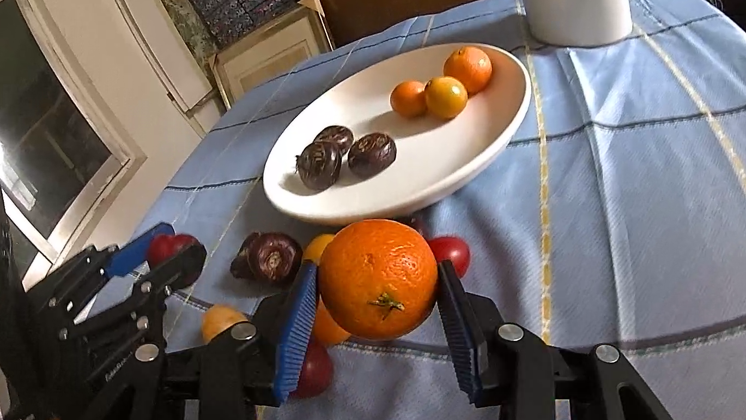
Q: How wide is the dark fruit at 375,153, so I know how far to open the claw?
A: 4.2 cm
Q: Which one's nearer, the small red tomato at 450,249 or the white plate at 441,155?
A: the small red tomato
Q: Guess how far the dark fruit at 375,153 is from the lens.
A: 26.7 cm
